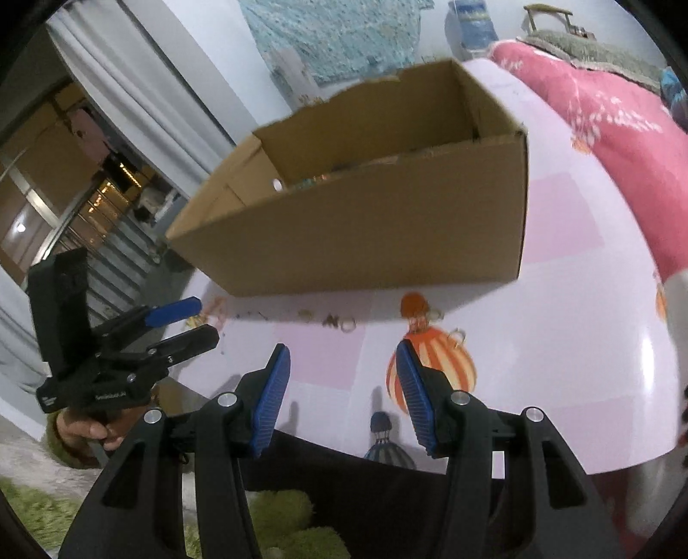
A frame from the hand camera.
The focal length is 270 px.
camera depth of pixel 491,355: 5.6 in
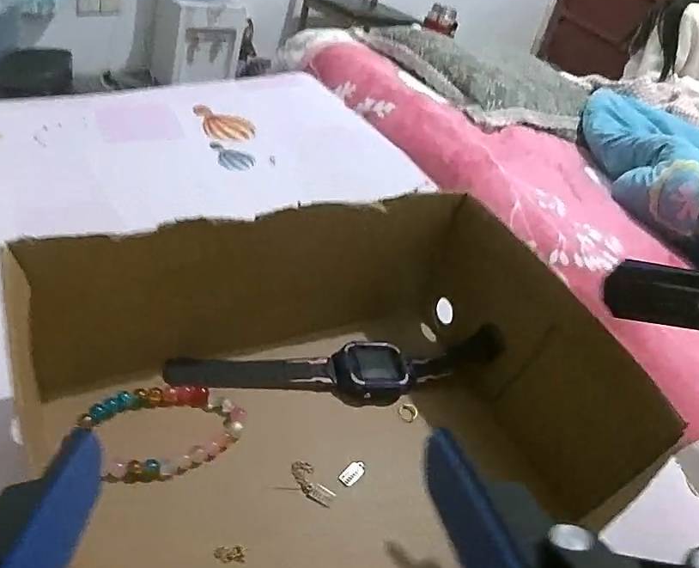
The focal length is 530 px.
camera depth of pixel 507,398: 13.8 in
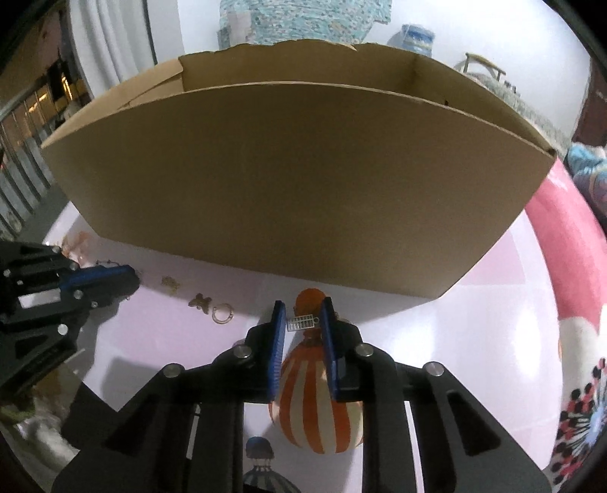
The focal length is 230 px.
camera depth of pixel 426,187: 2.5 in
